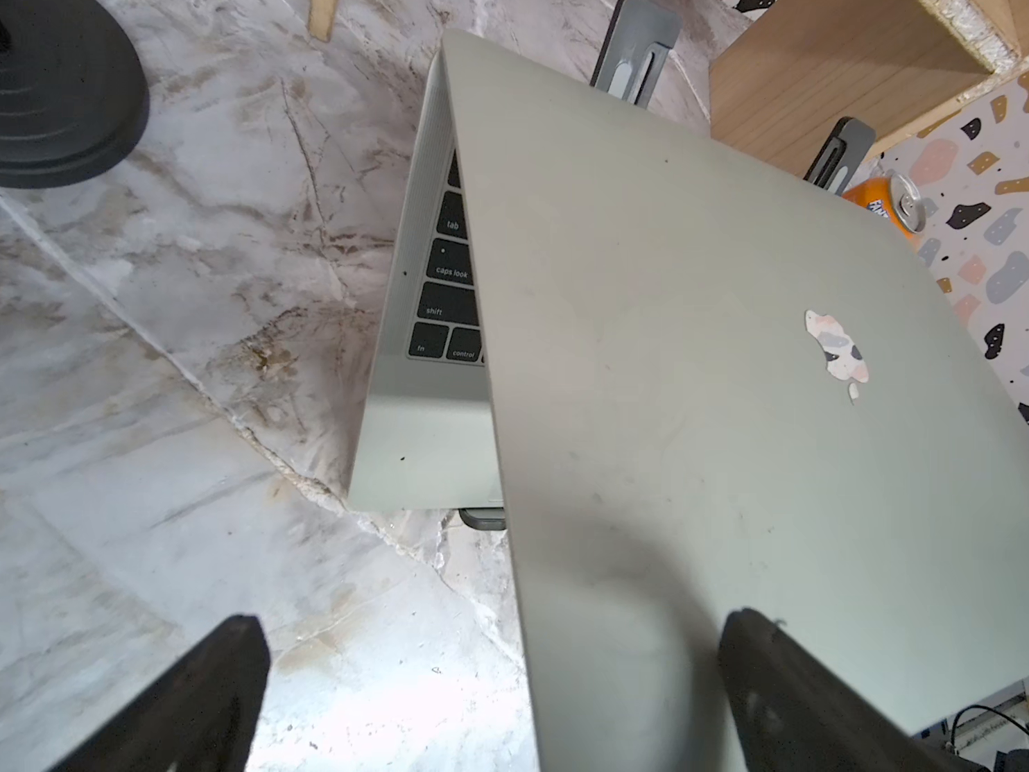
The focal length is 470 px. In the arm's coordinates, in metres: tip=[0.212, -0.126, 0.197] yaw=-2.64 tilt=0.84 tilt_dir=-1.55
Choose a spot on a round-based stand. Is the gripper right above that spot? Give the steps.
Round-based stand: pixel (27, 117)
Going straight down, the gripper lands at: (498, 638)
Error right in the picture ≈ -0.157 m
Error up in the picture ≈ 0.189 m
Picture right, in the arm's axes = (cos(yaw), sin(yaw)) = (cos(-2.64), sin(-2.64)) = (-0.877, -0.481)
Picture up, in the arm's axes = (-sin(yaw), cos(yaw)) = (0.481, -0.877)
Move = error right * picture right + error up * picture up = -0.157 * (-0.877, -0.481) + 0.189 * (0.481, -0.877) = (0.229, -0.090) m
New position = tip + move = (0.212, -0.126) + (0.229, -0.090) = (0.441, -0.216) m
Length of the move = sqrt(0.229^2 + (-0.090)^2) = 0.246 m
Lined up (within 0.02 m)? 0.246 >= 0.02, so no
